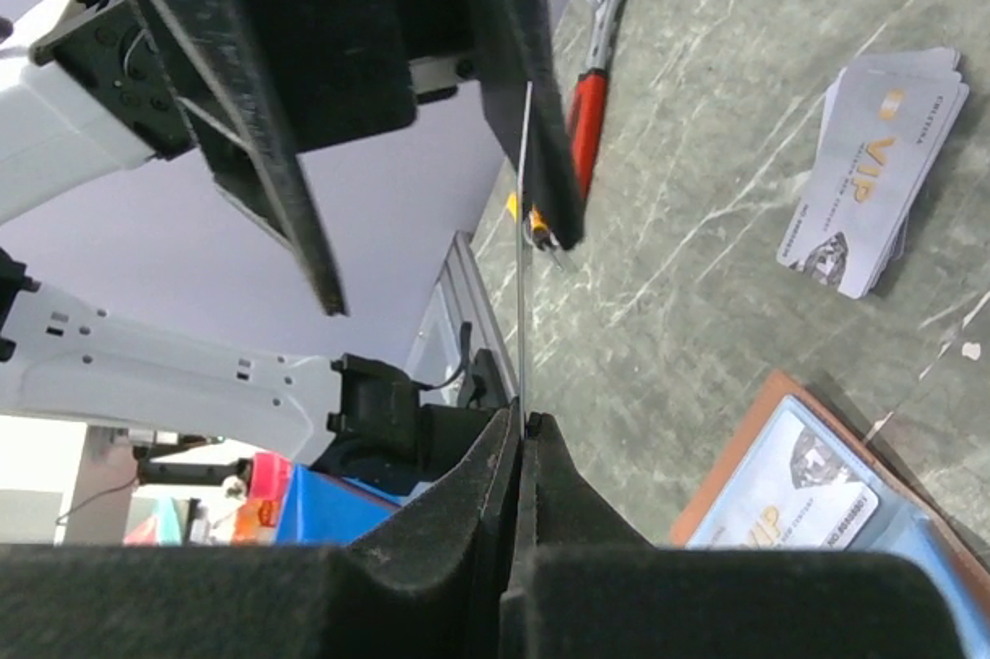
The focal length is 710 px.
Input: What's the overall length of the silver-grey VIP card at pixel x=896, y=106 (cm)? No need to be exact.
Output: I make the silver-grey VIP card at pixel x=896, y=106 about 9 cm.
Input: Using depth, how far is the silver-grey VIP card at pixel x=896, y=106 from the thin card at pixel x=796, y=502 (cm)? No need to be exact.
Output: I'd say 16 cm.
Input: What distance is the silver-grey VIP card at pixel x=896, y=106 from the camera at (cm)? No need to be exact.
Output: Somewhere near 28 cm.
Input: Need depth of the thin card at pixel x=796, y=502 from the camera. (Unit: cm) No need to be exact.
Output: About 28 cm.
